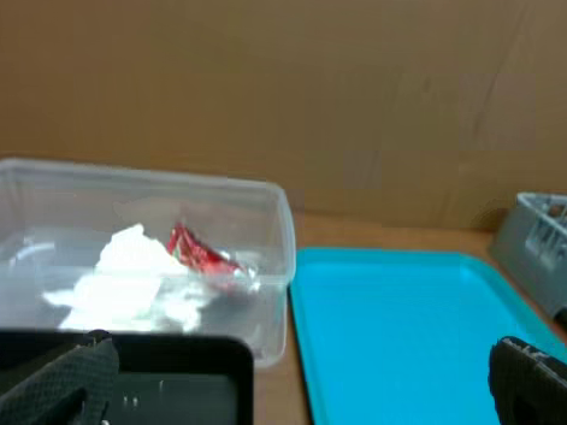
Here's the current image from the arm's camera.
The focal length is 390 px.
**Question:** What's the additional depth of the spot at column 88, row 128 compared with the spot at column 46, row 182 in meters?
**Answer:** 0.141

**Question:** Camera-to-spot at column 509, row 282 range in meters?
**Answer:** 0.558

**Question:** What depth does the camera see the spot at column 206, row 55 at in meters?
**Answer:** 0.539

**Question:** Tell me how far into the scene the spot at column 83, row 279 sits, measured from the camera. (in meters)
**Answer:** 0.328

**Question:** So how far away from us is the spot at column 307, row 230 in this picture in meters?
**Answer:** 0.609

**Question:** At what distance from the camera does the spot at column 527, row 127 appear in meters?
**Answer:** 0.585

